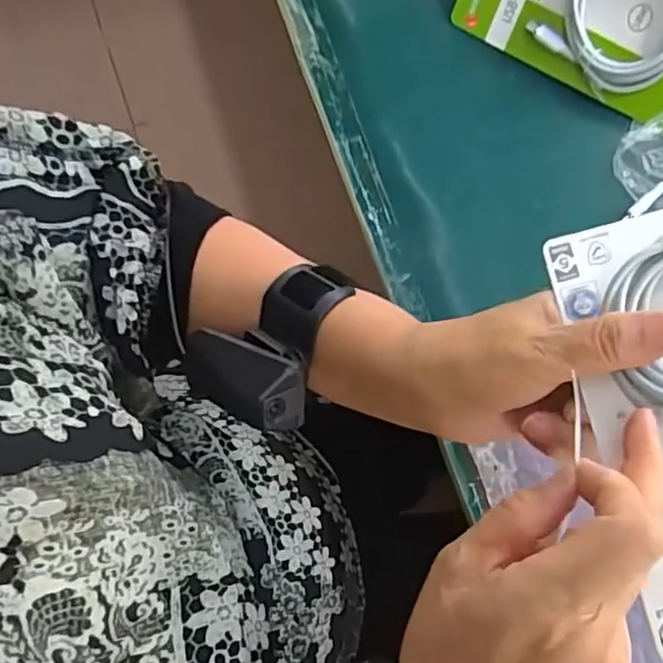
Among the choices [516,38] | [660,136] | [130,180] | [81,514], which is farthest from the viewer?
[516,38]

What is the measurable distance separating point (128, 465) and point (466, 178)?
11.19 inches

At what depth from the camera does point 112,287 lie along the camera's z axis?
13.18 inches

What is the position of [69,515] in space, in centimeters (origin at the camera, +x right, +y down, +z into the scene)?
(-9.0, 6.7, 22.8)

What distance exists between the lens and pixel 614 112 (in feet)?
1.352

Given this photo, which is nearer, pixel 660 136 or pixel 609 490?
pixel 609 490

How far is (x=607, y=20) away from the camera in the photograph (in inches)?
16.05

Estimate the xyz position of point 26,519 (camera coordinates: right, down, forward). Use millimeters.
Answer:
(-99, 65, 216)

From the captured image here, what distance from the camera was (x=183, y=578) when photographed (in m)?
0.266

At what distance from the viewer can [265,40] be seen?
5.727ft

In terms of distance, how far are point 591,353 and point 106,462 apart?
7.51 inches

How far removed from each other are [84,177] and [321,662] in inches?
12.70

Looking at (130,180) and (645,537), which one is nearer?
(645,537)

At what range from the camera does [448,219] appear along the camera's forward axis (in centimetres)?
40.9

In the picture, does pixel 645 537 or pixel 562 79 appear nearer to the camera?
pixel 645 537

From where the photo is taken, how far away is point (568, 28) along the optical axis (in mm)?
415

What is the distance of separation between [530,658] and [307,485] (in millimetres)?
275

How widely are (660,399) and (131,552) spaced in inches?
8.61

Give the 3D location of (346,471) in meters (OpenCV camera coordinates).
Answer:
(0.017, 0.142, 0.600)

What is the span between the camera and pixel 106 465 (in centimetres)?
24.3

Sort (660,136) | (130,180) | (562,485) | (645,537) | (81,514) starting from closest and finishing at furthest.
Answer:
(645,537)
(562,485)
(81,514)
(130,180)
(660,136)

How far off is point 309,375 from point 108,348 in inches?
4.15

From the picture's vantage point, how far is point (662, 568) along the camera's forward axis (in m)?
0.207
